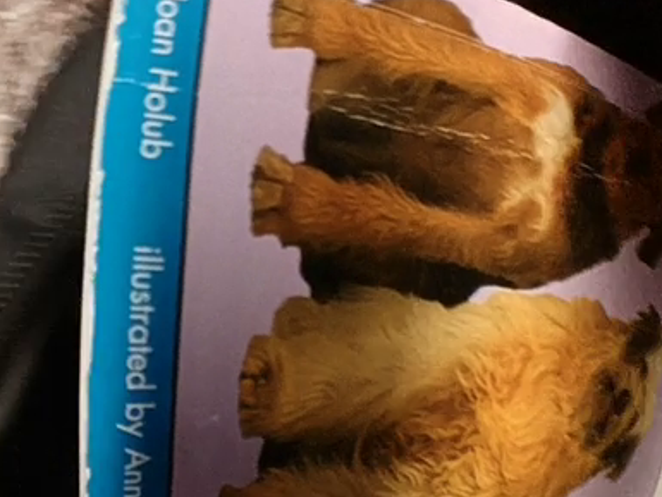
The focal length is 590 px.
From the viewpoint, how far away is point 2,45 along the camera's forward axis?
109 mm

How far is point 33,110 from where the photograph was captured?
0.371 feet

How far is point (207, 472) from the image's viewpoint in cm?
7.6

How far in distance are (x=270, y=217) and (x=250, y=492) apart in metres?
0.04

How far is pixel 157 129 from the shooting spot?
0.07 metres

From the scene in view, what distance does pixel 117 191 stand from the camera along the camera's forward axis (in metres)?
0.07

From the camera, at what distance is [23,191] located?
11.1 centimetres

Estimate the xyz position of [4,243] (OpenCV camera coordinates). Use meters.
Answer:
(-0.068, -0.001, 0.110)

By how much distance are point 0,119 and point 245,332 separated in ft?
0.26

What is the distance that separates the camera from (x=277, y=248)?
8.0 centimetres

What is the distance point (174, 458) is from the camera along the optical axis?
0.07 meters

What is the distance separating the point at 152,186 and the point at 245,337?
0.078 ft

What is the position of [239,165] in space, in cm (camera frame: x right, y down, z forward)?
(-1.2, -1.1, 7.5)

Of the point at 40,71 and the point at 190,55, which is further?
the point at 40,71

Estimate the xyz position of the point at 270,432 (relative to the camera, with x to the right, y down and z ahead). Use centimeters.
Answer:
(-0.8, 2.6, 8.1)

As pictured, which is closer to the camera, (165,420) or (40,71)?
(165,420)

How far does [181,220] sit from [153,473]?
3.4cm

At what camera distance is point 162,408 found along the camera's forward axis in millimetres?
72
